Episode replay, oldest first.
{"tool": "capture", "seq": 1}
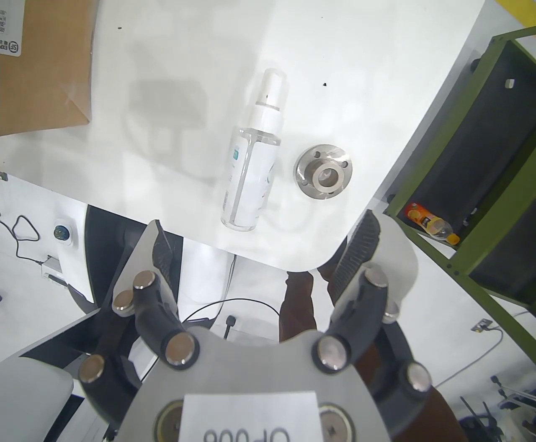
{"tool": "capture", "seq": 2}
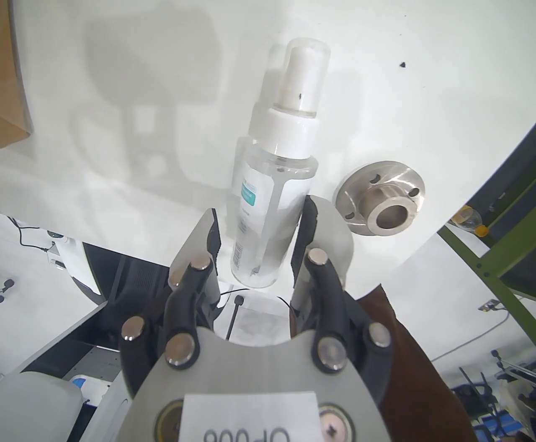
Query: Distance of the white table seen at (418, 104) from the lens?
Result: Approximately 10.4 cm
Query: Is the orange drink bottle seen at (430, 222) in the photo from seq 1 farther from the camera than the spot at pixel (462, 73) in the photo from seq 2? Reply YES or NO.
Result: YES
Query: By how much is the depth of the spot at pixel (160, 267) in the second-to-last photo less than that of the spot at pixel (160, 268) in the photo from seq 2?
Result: 57.2 cm
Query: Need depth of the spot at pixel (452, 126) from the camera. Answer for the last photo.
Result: Approximately 10.8 cm
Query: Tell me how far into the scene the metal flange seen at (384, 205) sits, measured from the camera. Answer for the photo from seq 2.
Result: Approximately 11.7 cm
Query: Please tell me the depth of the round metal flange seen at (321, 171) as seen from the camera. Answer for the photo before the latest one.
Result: Approximately 19.2 cm
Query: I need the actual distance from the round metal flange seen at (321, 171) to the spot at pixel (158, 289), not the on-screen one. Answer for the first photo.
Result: Approximately 16.7 cm
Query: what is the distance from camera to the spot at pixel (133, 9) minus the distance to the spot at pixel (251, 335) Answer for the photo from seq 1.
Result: Approximately -111.5 cm
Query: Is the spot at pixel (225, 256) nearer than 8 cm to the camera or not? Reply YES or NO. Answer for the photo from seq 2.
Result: NO
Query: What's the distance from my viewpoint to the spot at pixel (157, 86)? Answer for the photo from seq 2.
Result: Approximately 11.2 cm
